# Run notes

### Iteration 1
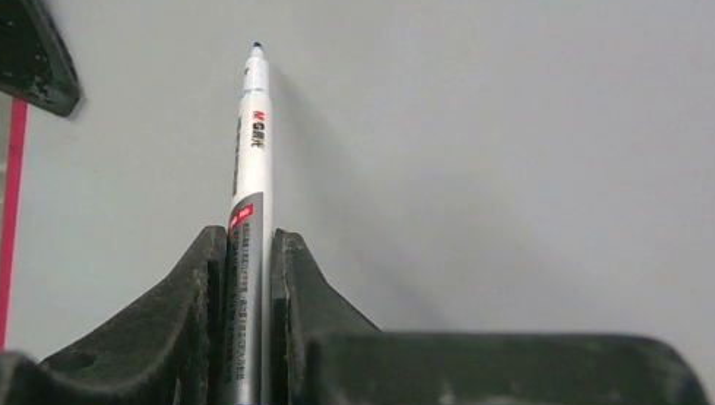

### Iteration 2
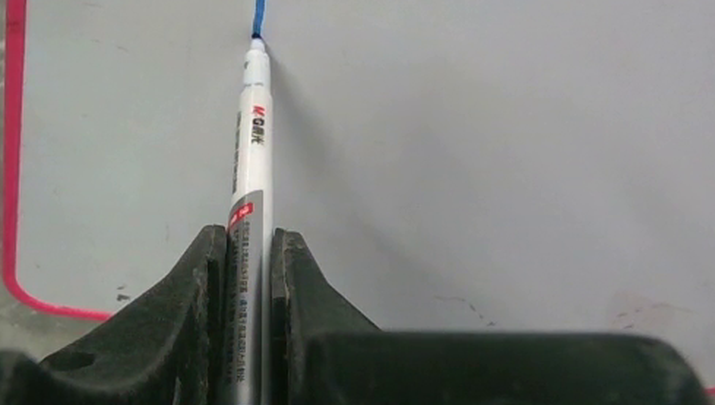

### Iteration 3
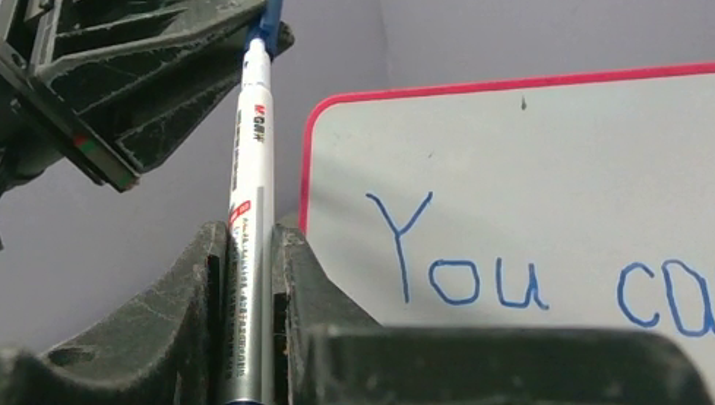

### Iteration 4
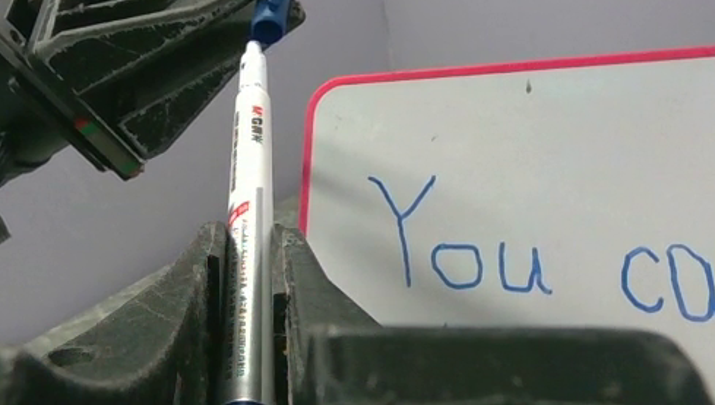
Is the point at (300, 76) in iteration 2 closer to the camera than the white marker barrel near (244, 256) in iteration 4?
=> nope
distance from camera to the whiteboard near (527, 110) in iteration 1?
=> 26.0 centimeters
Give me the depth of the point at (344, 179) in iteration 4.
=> 41.2 centimeters
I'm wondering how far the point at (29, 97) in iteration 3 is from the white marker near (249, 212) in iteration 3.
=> 12.2 centimeters
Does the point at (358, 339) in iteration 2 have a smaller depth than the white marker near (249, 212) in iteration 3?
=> yep
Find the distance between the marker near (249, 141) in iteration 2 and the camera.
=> 16.7 centimeters
